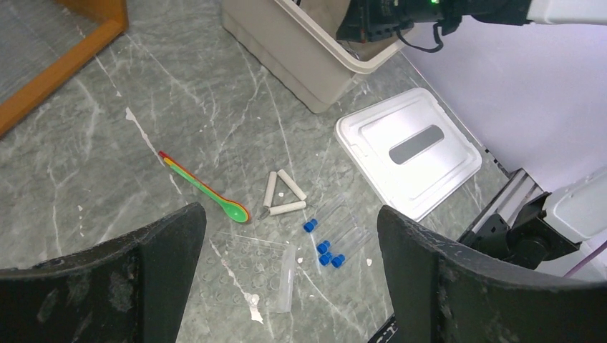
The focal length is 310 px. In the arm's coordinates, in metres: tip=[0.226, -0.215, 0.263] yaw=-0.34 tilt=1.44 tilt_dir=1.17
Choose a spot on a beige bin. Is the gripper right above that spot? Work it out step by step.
Beige bin: pixel (285, 32)
Spot straight below the gripper: (214, 293)
Error right in the image ≈ 0.032 m
Error up in the image ≈ 0.340 m
Image right, in the arm's axes = (cos(yaw), sin(yaw)) = (cos(-0.34), sin(-0.34)) = (0.943, -0.333)
Image up, in the arm's axes = (-sin(yaw), cos(yaw)) = (0.333, 0.943)
Move = error right * image right + error up * image up = 0.032 * (0.943, -0.333) + 0.340 * (0.333, 0.943) = (0.143, 0.310) m
Target = tip + move = (0.226, -0.215) + (0.143, 0.310) = (0.369, 0.095) m
Length of the move = sqrt(0.143^2 + 0.310^2) = 0.341 m
Lined up (within 0.02 m)? 0.341 >= 0.02, so no
